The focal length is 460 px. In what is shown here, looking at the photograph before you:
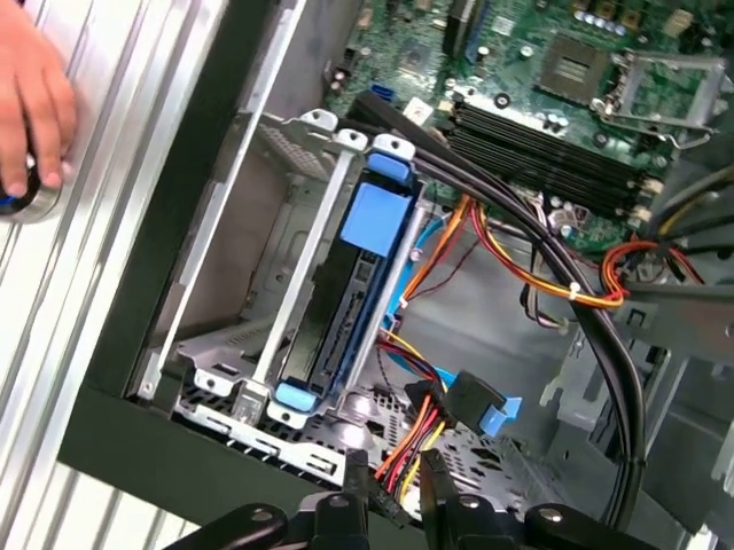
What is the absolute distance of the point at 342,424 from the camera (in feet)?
0.76

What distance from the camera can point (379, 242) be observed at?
192 millimetres

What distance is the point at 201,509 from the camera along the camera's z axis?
183mm

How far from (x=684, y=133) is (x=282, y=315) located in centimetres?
29.6

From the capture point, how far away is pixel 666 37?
316 mm

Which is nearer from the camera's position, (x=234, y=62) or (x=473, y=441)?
(x=234, y=62)

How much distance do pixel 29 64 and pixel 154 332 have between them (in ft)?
0.95

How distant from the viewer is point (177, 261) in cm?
18.4

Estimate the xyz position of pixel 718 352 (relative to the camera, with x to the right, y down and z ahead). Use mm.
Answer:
(160, 33, 204)

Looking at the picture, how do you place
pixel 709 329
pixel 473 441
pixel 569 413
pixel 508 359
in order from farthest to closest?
pixel 508 359
pixel 473 441
pixel 569 413
pixel 709 329

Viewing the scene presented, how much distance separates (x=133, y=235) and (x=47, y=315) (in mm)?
99

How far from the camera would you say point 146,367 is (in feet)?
0.62

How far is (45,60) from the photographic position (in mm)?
348

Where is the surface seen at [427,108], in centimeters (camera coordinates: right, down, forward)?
(3.5, -10.0, 26.2)

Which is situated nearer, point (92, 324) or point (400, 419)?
point (400, 419)

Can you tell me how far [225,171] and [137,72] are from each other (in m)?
0.25

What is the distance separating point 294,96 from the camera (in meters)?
0.29

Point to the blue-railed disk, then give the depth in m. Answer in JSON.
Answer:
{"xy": [354, 298], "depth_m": 0.198}
